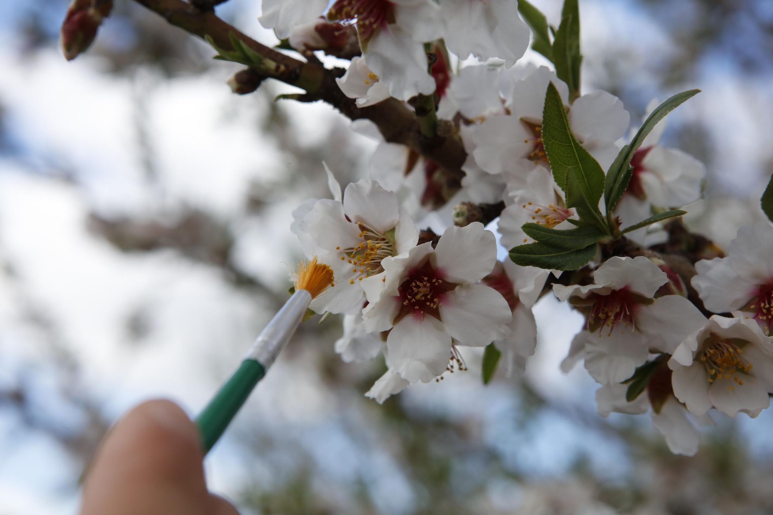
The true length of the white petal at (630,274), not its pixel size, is 1.8 cm.
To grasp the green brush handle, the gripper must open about 0.6 cm.
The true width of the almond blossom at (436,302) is 4.1 cm.
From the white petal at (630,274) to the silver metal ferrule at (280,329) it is 8.6 cm.
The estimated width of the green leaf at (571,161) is 1.0 cm.
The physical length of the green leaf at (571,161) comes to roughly 3.8 cm.
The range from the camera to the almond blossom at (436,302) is 18.4 cm.
